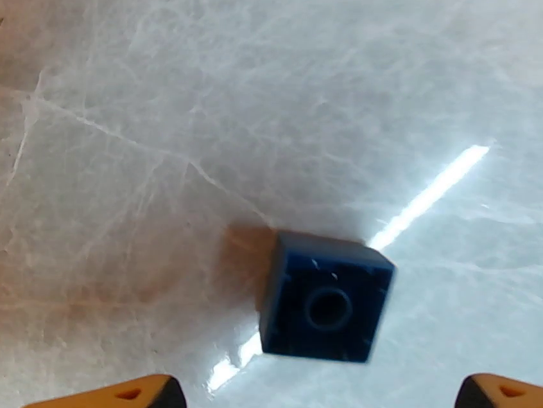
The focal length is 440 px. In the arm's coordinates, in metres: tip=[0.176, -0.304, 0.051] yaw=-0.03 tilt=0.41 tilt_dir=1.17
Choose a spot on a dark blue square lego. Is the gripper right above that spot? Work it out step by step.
Dark blue square lego: at (325, 306)
Going straight down, the gripper lands at: (275, 340)
Offset right in the image: about 0.015 m
Offset up in the image: about 0.008 m
Image right, in the arm's axes = (cos(yaw), sin(yaw)) = (cos(-0.03), sin(-0.03)) = (1.000, -0.030)
Image up, in the arm's axes = (-sin(yaw), cos(yaw)) = (0.030, 1.000)
Move = offset right * image right + offset up * image up = 0.015 * (1.000, -0.030) + 0.008 * (0.030, 1.000) = (0.015, 0.008) m
Goal = tip + move = (0.176, -0.304) + (0.015, 0.008) = (0.191, -0.296) m
Length of the move = sqrt(0.015^2 + 0.008^2) = 0.017 m
Lined up (within 0.02 m)? 0.017 < 0.02, so yes
